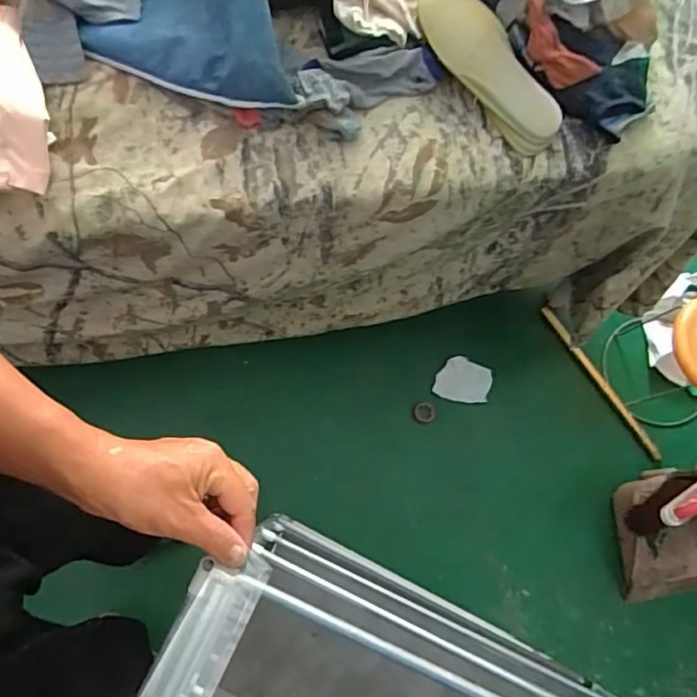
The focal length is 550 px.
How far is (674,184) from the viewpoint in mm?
845

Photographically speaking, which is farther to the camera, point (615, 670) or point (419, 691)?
point (615, 670)

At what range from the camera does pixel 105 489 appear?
341mm

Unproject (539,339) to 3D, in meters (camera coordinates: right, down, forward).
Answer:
(0.485, -0.018, 1.475)

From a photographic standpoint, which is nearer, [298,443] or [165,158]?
[165,158]

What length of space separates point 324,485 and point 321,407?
7.62 inches

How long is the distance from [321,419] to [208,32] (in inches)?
34.75

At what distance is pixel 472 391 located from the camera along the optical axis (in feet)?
4.564

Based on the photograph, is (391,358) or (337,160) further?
(391,358)

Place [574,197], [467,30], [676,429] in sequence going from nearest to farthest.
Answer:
[467,30] → [574,197] → [676,429]

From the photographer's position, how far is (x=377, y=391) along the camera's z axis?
138.1 centimetres

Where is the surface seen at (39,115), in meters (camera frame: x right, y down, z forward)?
(-0.364, -0.272, 0.643)

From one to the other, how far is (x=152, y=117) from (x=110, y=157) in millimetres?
77

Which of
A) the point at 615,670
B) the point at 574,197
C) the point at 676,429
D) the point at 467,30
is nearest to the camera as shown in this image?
the point at 467,30

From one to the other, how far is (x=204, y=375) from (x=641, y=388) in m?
1.118

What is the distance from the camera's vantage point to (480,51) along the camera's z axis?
2.484 feet

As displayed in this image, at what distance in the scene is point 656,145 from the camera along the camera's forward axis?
0.797 metres

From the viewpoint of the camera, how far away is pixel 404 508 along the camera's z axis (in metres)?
1.297

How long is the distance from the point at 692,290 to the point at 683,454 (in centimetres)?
41.1

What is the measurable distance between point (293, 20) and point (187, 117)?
19.1cm

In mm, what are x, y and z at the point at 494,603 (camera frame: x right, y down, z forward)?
(330, 585, 1258)

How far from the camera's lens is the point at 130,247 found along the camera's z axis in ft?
2.536

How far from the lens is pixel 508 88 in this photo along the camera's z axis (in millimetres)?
771
